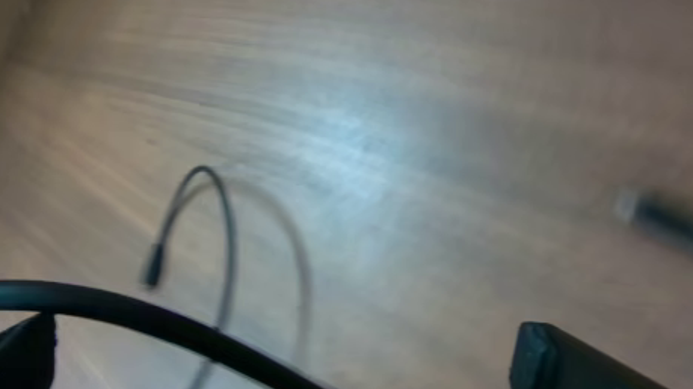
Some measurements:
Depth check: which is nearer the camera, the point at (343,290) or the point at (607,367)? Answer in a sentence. I'd say the point at (607,367).
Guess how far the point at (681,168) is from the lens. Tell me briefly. Approximately 26.7 cm.
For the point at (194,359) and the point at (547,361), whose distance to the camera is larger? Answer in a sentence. The point at (194,359) is the farther one.
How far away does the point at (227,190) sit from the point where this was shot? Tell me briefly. Somewhere near 42.6 cm.
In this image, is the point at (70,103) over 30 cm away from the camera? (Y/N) Y
